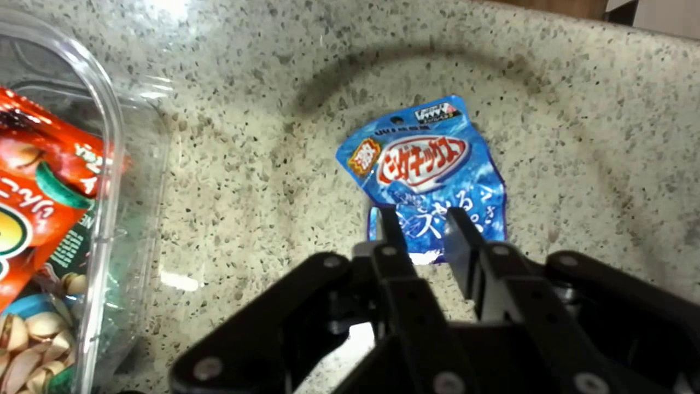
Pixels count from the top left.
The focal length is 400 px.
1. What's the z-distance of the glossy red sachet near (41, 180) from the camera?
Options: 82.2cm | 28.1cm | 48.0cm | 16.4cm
16.4cm
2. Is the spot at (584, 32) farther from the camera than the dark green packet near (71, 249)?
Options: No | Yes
Yes
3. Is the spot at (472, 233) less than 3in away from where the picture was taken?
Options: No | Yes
No
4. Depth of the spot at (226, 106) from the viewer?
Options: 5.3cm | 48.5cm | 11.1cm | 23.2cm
23.2cm
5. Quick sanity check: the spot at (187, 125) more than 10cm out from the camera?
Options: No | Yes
Yes
